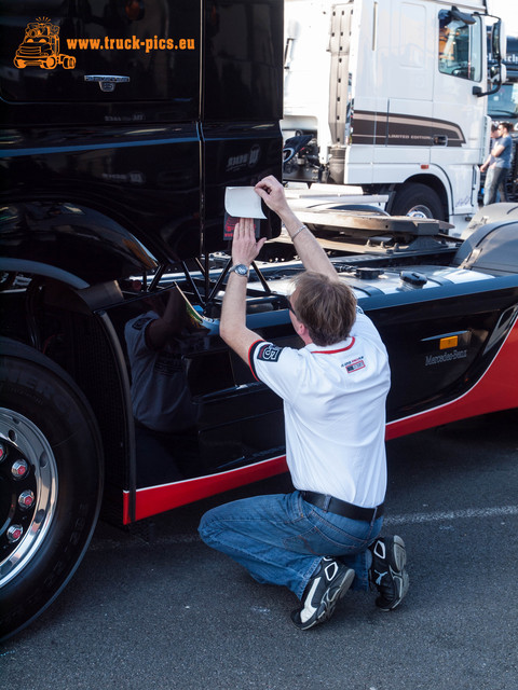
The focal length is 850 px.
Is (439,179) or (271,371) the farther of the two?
(439,179)

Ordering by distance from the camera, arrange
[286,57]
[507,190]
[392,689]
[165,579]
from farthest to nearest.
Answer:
1. [507,190]
2. [286,57]
3. [165,579]
4. [392,689]

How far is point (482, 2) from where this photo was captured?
10.4m

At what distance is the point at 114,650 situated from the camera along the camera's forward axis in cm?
271

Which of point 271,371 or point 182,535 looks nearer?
point 271,371

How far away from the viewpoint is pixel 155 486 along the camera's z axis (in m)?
2.97

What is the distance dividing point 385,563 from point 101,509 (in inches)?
40.4

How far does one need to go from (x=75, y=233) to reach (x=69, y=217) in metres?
0.05

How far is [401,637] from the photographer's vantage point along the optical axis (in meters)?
2.85

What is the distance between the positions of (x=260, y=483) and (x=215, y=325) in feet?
4.13

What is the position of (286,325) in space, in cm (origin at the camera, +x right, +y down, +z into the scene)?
(11, -8, 333)

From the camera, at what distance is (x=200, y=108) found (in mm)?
2928

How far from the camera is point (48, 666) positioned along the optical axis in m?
2.60

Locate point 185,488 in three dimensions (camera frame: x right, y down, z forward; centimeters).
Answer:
(-27, 52, 306)

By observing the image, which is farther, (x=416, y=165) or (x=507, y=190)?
(x=507, y=190)

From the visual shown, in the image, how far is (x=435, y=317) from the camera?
150 inches

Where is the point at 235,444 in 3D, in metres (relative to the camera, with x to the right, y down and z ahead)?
(-0.09, 0.38, 3.19)

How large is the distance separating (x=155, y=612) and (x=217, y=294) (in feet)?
3.98

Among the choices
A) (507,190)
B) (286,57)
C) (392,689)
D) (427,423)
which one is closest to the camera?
(392,689)

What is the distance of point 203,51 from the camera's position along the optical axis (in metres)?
2.87

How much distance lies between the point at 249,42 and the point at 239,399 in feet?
4.21

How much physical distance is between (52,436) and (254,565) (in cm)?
89

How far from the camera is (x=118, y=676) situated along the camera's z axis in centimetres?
258
